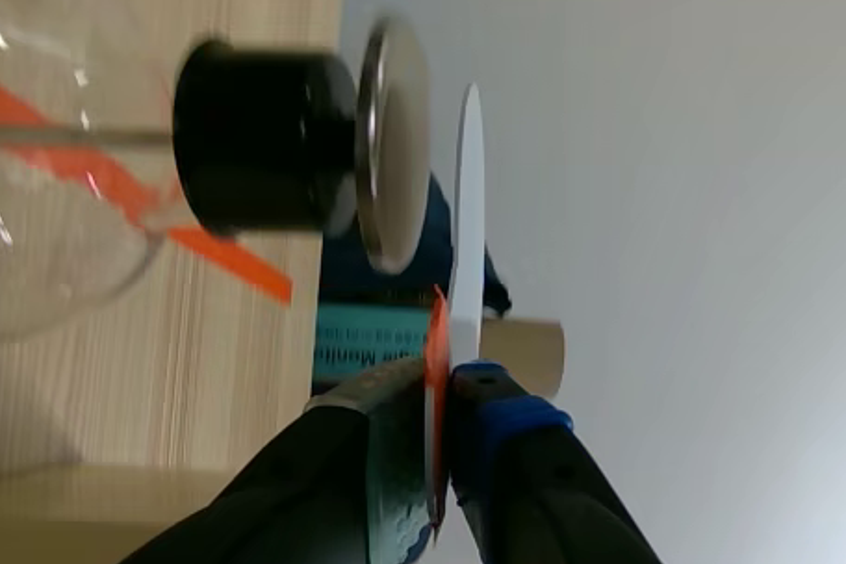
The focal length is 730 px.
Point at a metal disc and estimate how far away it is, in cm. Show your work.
Location: (392, 151)
Edges: (392, 17), (392, 273)
Size in the image = 273 - 17 = 256 px
Physical size ≈ 4.9 cm
Depth = focal length · physical size / size in the image = 730 · 4.9 / 256 = 14.0 cm
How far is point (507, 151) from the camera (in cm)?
104.8
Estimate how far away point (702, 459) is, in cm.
139.1
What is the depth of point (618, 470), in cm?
143.4
